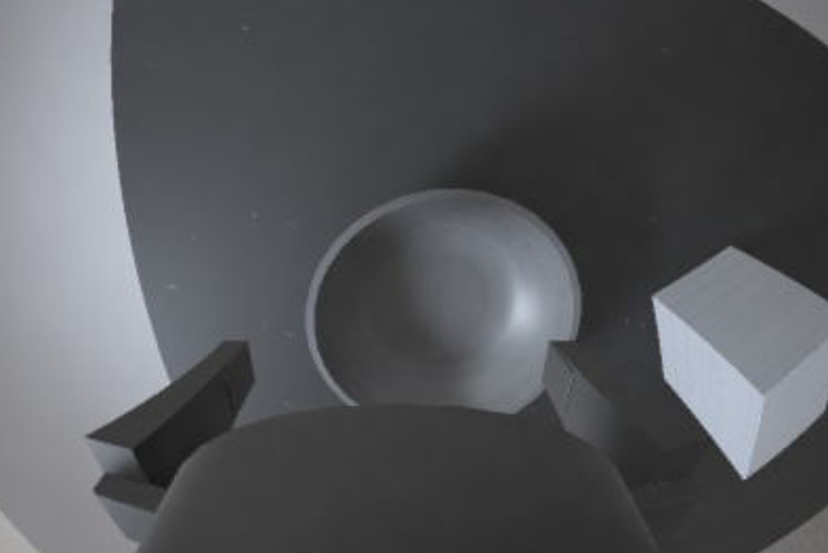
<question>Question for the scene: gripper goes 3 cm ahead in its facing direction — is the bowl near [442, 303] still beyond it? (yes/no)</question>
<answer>Yes</answer>
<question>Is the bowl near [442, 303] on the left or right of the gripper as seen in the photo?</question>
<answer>That's right.</answer>
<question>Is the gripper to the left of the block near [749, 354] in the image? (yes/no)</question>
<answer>Yes</answer>
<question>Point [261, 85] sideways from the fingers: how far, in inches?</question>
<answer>That's 2.1 in to the left.</answer>
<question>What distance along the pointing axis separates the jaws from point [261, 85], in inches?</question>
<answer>Estimated 2.2 in.</answer>
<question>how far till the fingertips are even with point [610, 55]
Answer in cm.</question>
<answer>Around 5.5 cm forward.</answer>
